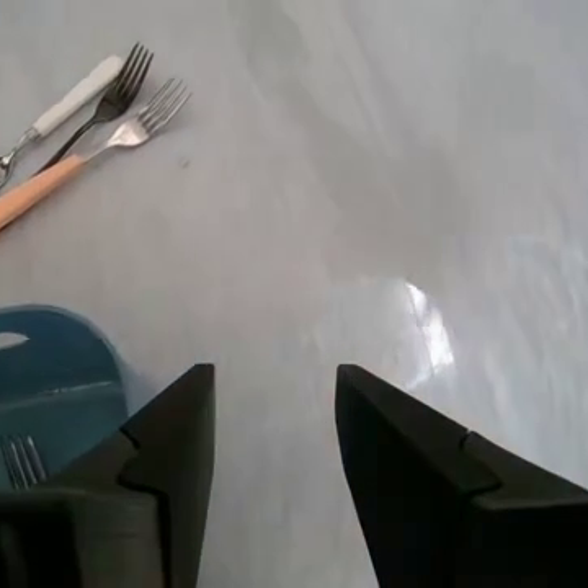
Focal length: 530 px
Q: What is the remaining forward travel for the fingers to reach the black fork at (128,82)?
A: About 33.8 cm, forward only.
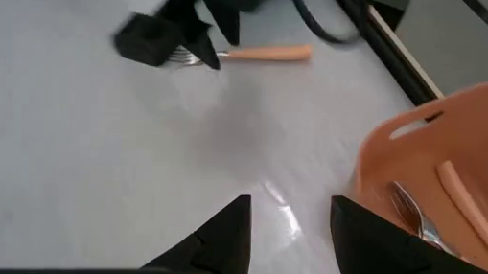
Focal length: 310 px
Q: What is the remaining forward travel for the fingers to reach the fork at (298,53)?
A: About 34.1 cm, forward only.
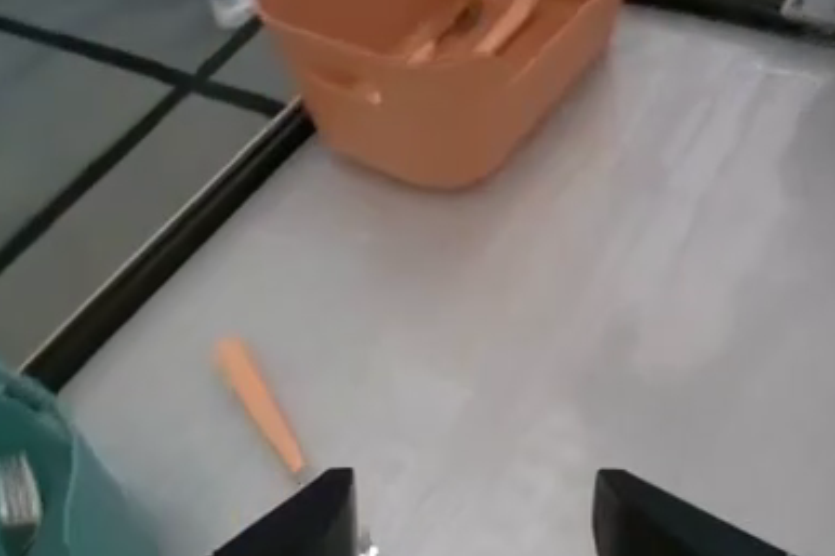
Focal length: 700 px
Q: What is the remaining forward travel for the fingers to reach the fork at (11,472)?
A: About 27.5 cm, forward only.
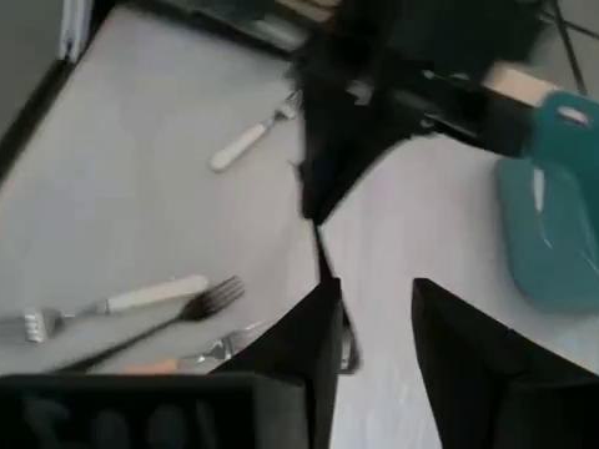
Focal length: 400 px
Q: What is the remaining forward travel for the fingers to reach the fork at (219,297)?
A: About 23.8 cm, forward only.
